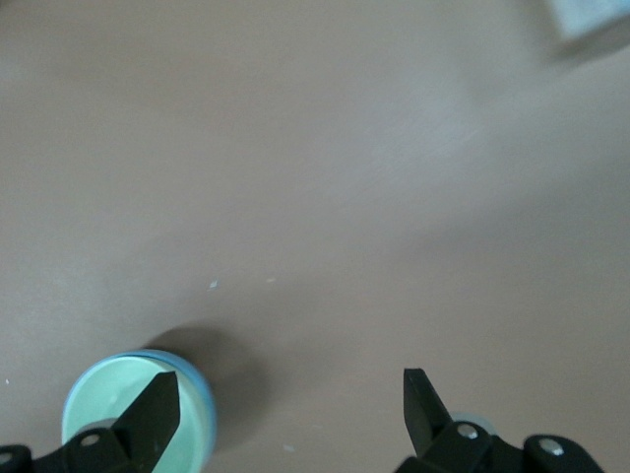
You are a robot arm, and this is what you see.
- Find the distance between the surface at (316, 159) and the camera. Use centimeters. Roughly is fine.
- Close to 39 centimeters.
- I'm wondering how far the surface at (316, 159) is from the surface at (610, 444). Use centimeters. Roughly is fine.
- Close to 44 centimeters.
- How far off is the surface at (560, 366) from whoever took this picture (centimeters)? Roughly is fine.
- About 40 centimeters.
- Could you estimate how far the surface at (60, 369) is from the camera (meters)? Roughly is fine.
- The depth is 0.39 meters.
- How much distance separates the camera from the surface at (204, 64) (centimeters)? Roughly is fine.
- About 38 centimeters.
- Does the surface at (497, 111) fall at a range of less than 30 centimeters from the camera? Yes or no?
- No.
